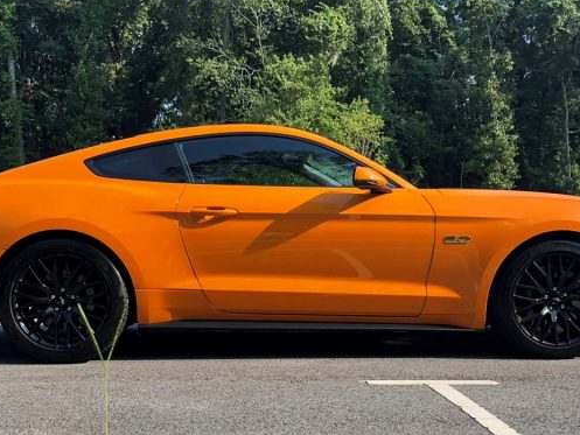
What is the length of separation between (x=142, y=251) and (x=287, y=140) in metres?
1.16

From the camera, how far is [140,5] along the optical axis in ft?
137

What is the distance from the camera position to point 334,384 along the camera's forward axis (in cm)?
425

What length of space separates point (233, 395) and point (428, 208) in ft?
5.72

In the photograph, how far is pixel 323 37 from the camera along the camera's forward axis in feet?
123

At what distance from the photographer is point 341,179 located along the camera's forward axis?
4.95 meters

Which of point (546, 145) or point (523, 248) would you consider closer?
point (523, 248)

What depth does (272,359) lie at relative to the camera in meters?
5.00

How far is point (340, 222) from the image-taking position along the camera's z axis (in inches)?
189

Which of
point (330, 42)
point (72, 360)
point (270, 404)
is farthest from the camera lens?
point (330, 42)

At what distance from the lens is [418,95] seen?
44.1 meters

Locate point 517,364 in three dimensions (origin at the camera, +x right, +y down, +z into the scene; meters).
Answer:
(1.39, 0.90, 4.85)

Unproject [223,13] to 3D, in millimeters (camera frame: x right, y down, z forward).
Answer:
(-3166, -9693, 37645)

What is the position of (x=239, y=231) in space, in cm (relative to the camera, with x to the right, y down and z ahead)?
(-30, 8, 477)

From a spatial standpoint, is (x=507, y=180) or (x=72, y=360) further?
(x=507, y=180)

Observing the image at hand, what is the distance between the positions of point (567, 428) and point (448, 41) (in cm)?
4185

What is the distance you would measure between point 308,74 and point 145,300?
3088 centimetres

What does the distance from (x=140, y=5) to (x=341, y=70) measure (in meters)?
11.2

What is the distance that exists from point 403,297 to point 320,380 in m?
0.81

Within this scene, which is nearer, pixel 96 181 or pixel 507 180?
pixel 96 181

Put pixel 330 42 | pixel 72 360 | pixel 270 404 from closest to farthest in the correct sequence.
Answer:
1. pixel 270 404
2. pixel 72 360
3. pixel 330 42

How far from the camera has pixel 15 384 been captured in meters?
4.23

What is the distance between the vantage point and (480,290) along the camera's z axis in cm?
485
